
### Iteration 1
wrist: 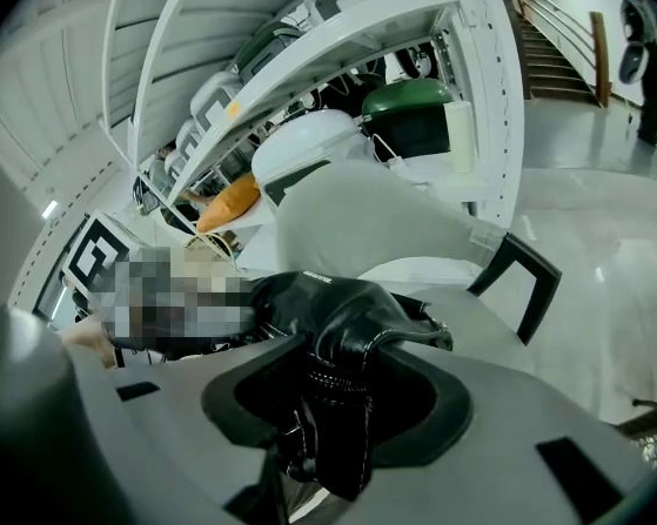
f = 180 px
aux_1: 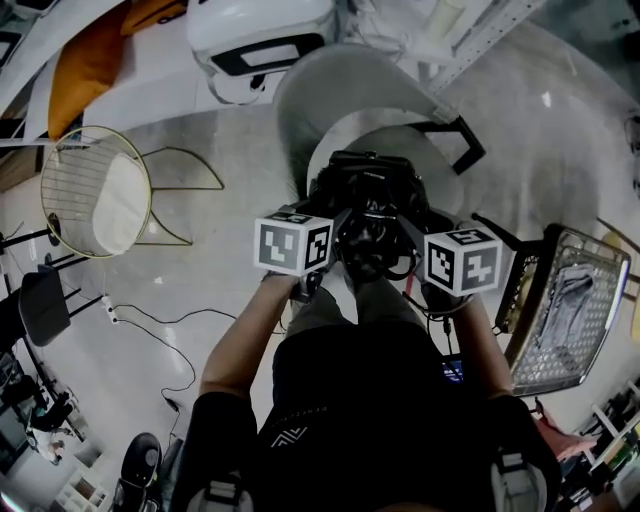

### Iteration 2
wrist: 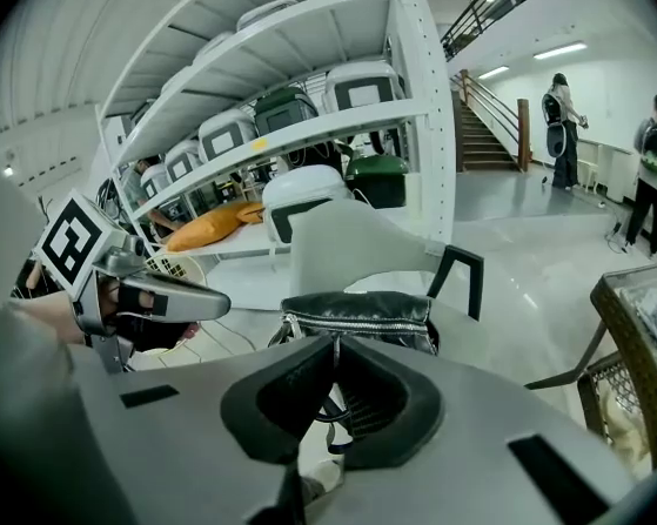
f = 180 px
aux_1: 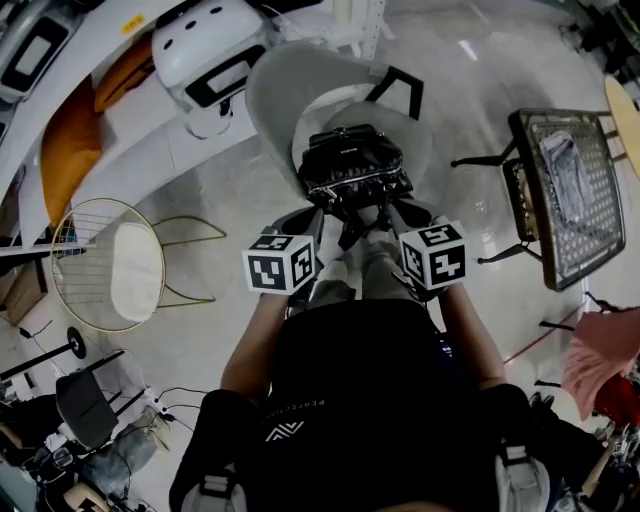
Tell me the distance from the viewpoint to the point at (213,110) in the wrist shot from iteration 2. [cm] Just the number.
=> 84.4
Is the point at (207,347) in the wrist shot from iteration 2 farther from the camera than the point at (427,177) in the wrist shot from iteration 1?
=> Yes.
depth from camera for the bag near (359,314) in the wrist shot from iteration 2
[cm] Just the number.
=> 23.2
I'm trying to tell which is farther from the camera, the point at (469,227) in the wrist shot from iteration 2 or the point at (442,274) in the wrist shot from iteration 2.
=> point at (469,227) in the wrist shot from iteration 2
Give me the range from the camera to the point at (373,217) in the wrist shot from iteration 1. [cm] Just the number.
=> 35.8
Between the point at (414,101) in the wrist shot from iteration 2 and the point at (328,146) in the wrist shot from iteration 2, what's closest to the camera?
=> point at (414,101) in the wrist shot from iteration 2
